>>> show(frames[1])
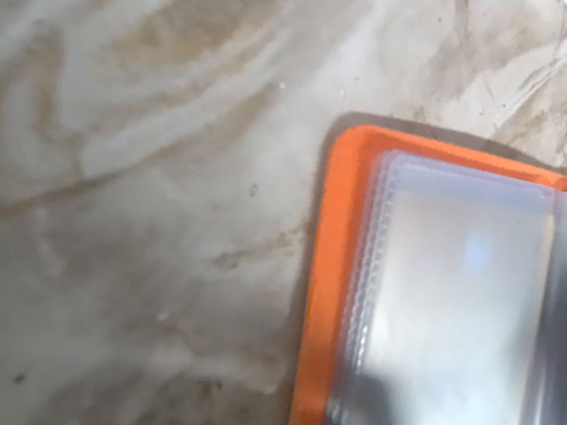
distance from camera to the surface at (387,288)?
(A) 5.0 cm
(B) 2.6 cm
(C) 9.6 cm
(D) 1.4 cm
(C) 9.6 cm
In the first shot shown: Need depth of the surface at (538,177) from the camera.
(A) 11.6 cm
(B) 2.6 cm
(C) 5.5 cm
(A) 11.6 cm
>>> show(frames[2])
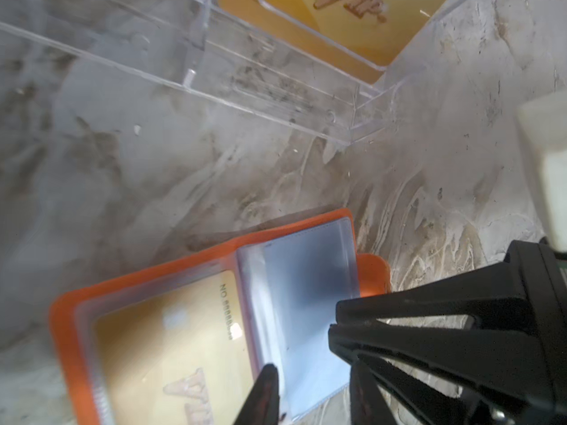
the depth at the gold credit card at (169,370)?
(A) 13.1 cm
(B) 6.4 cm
(A) 13.1 cm
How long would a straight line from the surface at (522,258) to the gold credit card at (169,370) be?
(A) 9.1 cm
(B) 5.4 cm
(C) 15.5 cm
(C) 15.5 cm
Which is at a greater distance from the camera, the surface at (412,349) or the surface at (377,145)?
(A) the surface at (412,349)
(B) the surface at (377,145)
(B) the surface at (377,145)
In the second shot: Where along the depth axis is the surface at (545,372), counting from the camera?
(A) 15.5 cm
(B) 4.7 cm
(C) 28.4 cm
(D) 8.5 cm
(D) 8.5 cm
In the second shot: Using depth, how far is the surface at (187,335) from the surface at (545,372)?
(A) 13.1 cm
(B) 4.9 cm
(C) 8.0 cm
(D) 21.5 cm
(A) 13.1 cm
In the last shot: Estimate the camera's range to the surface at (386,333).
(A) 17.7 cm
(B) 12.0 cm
(B) 12.0 cm
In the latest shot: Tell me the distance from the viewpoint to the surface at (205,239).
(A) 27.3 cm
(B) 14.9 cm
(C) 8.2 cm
(B) 14.9 cm
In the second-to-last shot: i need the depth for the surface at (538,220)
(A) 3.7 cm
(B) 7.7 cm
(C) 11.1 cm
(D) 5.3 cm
(C) 11.1 cm
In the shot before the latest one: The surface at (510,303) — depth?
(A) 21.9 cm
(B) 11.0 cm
(B) 11.0 cm
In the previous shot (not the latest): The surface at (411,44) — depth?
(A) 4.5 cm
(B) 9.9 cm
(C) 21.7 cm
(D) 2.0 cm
(B) 9.9 cm
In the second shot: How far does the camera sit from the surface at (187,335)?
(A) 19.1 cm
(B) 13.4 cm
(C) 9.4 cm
(B) 13.4 cm
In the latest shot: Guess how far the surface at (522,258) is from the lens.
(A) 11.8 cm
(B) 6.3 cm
(A) 11.8 cm
